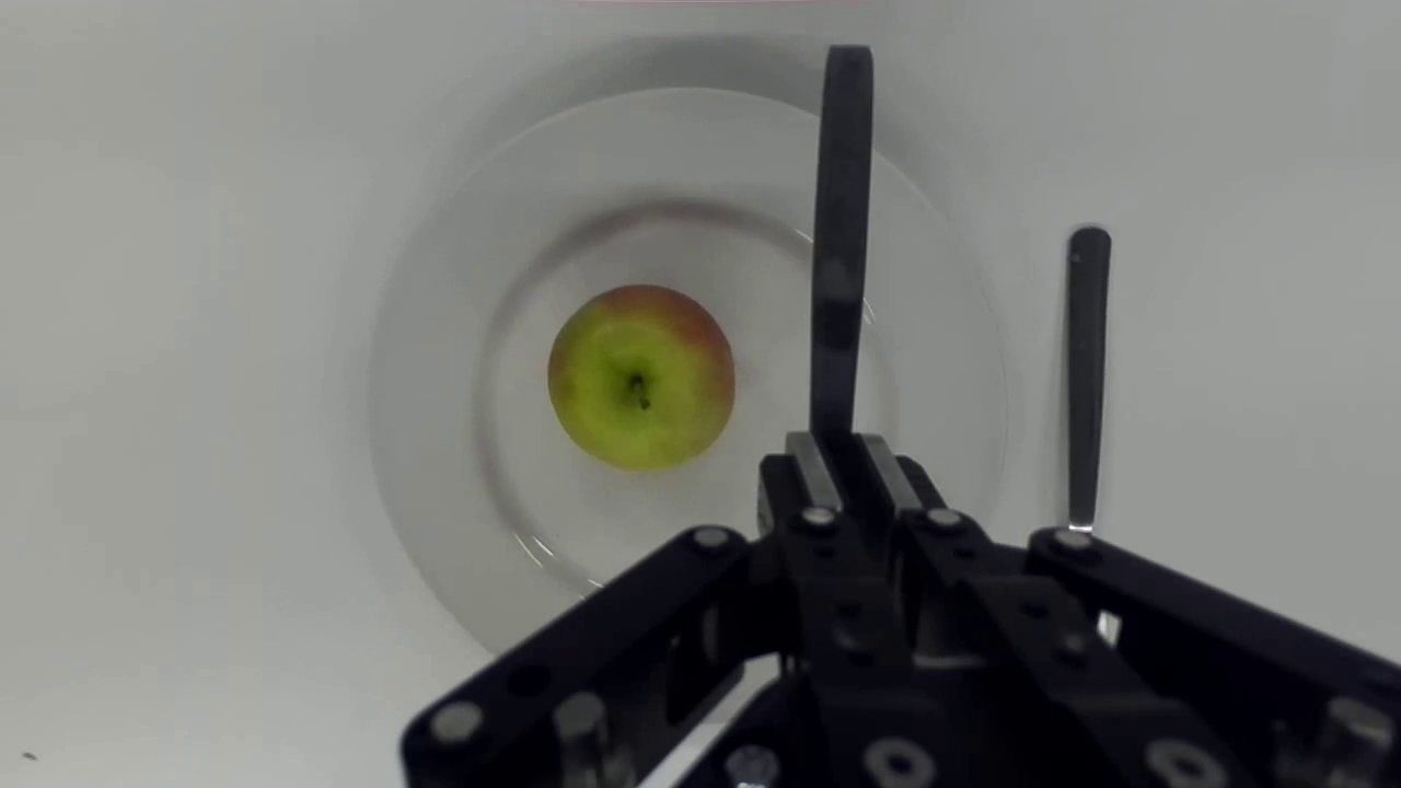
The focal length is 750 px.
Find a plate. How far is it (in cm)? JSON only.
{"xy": [438, 383], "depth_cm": 31.1}
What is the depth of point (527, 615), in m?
0.322
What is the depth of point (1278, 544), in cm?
31.0
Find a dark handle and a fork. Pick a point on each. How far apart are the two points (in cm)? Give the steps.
Dark handle: at (841, 208), depth: about 16.3 cm
Fork: at (1086, 372), depth: about 30.4 cm
Offset in the image plane: about 13.2 cm
Depth offset = 30.4 - 16.3 = 14.1 cm
Straight-line distance = sqrt(offset in the image plane^2 + depth offset^2) = sqrt(13.2^2 + 14.1^2) = 19.3 cm
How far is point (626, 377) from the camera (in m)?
0.251
